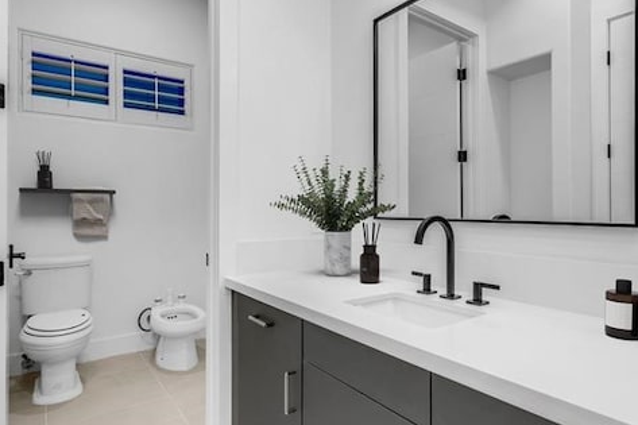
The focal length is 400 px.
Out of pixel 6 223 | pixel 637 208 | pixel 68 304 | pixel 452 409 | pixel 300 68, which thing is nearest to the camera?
pixel 452 409

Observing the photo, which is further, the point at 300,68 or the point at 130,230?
the point at 130,230

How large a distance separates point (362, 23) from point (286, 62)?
41 centimetres

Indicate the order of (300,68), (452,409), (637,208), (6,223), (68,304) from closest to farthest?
(452,409)
(637,208)
(6,223)
(300,68)
(68,304)

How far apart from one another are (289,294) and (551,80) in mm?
1082

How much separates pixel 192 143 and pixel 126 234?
87 cm

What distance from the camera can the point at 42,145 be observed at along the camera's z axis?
9.44 feet

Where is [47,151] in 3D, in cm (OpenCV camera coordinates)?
(-180, -40, 288)

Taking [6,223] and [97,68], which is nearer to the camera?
[6,223]

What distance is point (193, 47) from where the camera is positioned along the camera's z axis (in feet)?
11.2

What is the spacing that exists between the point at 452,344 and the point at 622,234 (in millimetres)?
607

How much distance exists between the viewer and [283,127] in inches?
78.2

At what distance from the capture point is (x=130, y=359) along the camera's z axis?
10.0 ft

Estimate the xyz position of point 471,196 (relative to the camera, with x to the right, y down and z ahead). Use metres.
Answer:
(0.56, -0.06, 1.45)

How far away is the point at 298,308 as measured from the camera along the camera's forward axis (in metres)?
1.25

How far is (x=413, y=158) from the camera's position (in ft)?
5.64

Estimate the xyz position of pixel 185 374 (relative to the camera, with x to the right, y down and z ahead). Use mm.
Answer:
(-898, 1104, 2794)

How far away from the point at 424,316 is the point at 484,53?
96 centimetres

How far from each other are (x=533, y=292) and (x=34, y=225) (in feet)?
9.95

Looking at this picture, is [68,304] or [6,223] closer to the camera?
[6,223]

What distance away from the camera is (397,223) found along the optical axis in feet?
5.90

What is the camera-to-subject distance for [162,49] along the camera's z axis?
10.8ft

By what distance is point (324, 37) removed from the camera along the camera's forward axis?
2144 millimetres
